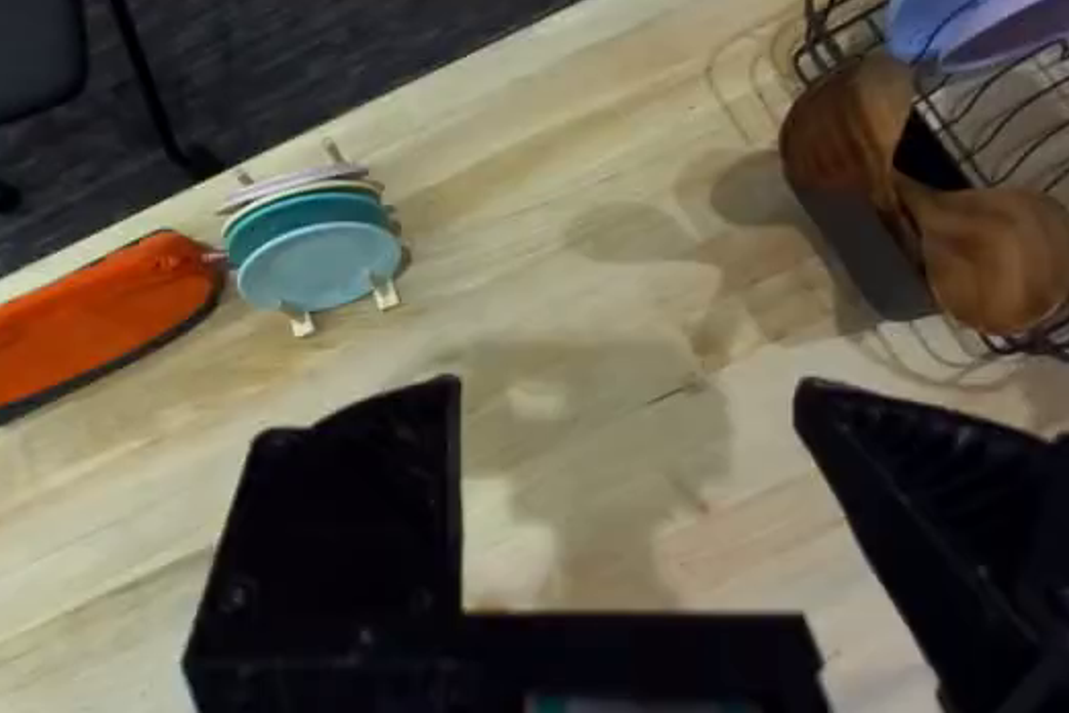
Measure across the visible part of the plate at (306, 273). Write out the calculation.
True size ~ 11.4 cm
Edge pixels: (238, 287), (399, 247)
Size in pixels = sqrt((399 - 238)**2 + (287 - 247)**2) = 166 px
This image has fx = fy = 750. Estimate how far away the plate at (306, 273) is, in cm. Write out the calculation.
Distance = focal length * true size / size in pixels = 750 * 11.4 / 166 = 51.5 cm
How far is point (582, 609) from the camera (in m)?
0.537
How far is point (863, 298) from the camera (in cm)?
55.5
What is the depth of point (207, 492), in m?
0.573
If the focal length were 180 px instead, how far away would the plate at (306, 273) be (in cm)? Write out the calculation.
Distance = focal length * true size / size in pixels = 180 * 11.4 / 166 = 12.4 cm
